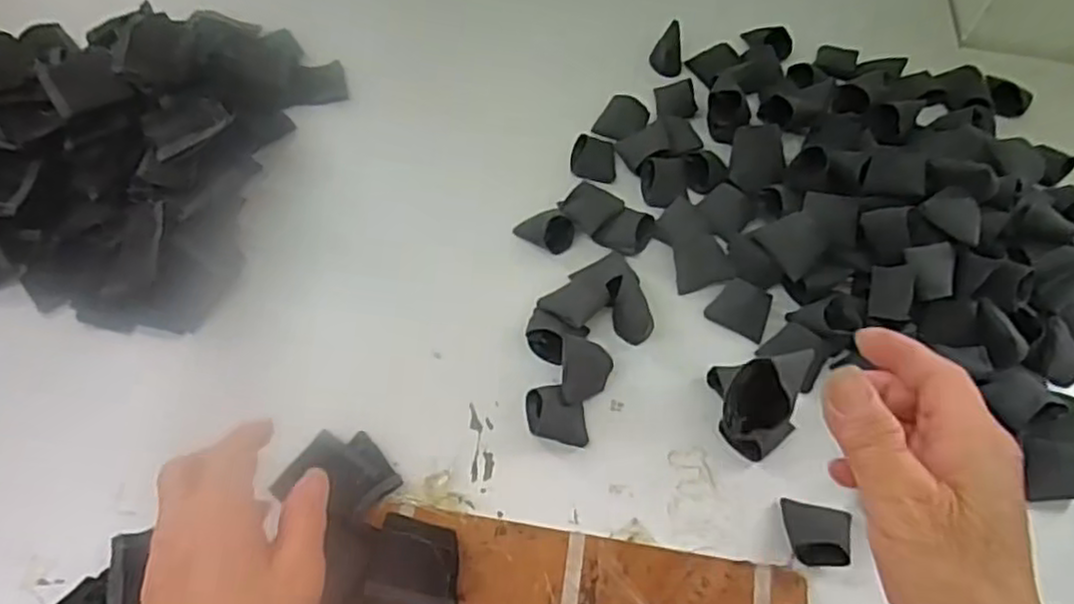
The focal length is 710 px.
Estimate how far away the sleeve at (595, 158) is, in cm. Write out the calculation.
Edge pixels: (592, 136), (592, 180)
Actual size ≈ 3.6 cm
Apparent size = 180 − 136 = 44 px
Depth = focal length × actual size / apparent size = 710 × 3.6 / 44 = 58.1 cm
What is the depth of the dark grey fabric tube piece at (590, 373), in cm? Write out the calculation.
Edge pixels: (577, 336), (577, 403)
Actual size ≈ 4.4 cm
Apparent size = 403 − 336 = 67 px
Depth = focal length × actual size / apparent size = 710 × 4.4 / 67 = 46.6 cm
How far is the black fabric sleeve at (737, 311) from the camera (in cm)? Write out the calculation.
Edge pixels: (704, 309), (762, 337)
Actual size ≈ 4.5 cm
Apparent size = √((762 − 704)² + (337 − 309)²) = 64 px
Depth = focal length × actual size / apparent size = 710 × 4.5 / 64 = 49.9 cm
